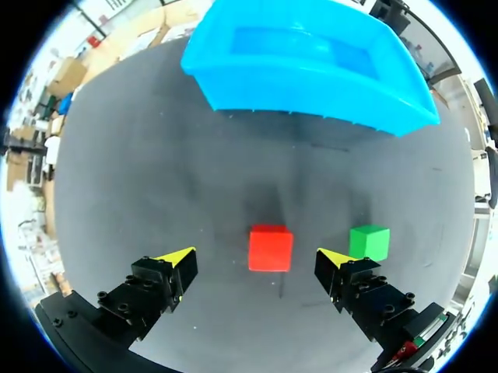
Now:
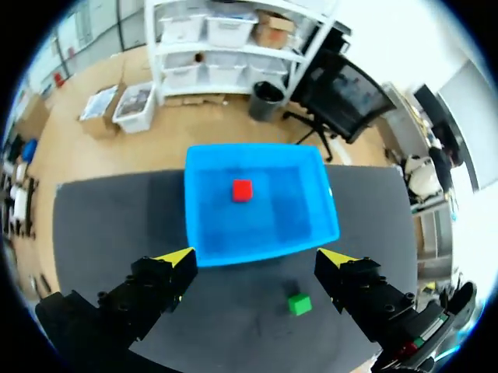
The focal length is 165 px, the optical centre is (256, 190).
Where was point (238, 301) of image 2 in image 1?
[260, 206]
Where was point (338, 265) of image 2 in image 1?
on the gripper
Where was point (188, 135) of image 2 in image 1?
hidden
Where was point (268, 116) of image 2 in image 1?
hidden
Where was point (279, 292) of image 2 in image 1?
[340, 210]
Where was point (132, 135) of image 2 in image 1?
hidden
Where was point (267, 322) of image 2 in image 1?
[303, 270]
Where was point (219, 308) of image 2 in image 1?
[219, 213]
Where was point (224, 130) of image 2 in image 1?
hidden
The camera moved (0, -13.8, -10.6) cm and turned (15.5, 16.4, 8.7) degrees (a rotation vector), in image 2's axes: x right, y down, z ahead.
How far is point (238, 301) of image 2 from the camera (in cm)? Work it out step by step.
In image 1: (260, 206)
Lens distortion: too large to triangulate
Depth by eye ≈ 23.4 cm
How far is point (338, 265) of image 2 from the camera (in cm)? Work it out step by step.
In image 1: it moves with the camera, so can't triangulate
Depth by eye ≈ 7.5 cm
